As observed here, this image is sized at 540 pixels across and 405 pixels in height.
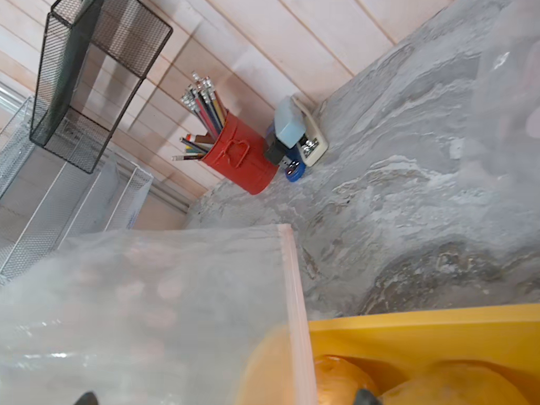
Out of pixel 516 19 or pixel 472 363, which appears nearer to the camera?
pixel 472 363

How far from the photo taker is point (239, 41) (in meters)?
0.569

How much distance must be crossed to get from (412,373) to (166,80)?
0.608 m

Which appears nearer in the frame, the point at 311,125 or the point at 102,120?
the point at 311,125

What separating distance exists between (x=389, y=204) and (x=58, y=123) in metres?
0.648

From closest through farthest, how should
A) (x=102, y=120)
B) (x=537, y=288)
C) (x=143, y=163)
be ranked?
(x=537, y=288) → (x=102, y=120) → (x=143, y=163)

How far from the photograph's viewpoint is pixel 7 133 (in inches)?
26.27

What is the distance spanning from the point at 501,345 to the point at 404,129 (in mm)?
261

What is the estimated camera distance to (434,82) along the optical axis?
1.330ft

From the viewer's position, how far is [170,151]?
2.720ft

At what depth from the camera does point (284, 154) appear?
52.7cm

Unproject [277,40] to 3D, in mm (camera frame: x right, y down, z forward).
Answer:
(7, -232, 552)

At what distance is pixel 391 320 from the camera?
8.52 inches

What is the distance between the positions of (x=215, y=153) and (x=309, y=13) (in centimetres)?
23.2

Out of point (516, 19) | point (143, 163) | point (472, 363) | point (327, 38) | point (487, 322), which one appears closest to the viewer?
point (487, 322)

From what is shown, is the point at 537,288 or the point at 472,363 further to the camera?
the point at 537,288

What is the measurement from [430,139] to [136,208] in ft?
2.050

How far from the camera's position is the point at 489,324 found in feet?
0.587

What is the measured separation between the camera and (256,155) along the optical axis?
588mm

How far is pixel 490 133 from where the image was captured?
31.6 centimetres

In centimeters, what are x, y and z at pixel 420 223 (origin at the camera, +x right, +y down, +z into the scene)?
(12.9, 1.7, 33.0)

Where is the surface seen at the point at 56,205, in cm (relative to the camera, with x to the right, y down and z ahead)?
(-44.4, 0.6, 68.1)

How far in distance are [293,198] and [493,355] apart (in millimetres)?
348
